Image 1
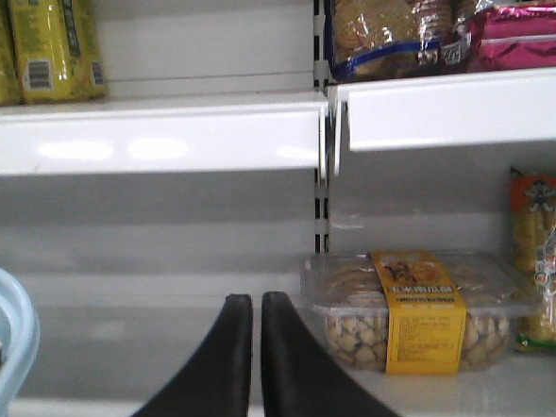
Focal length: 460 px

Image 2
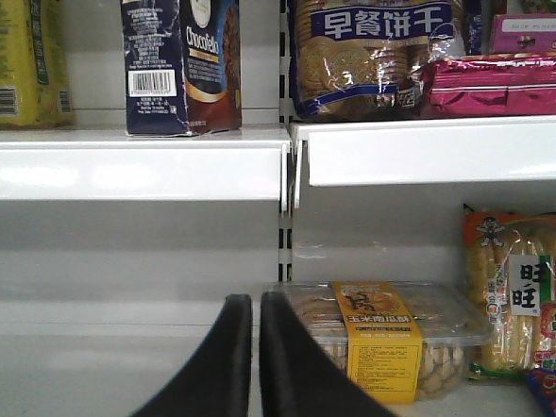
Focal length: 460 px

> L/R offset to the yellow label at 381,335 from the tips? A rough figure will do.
13cm right
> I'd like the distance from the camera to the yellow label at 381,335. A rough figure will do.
46cm
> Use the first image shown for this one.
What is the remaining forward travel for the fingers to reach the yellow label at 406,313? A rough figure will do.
29cm
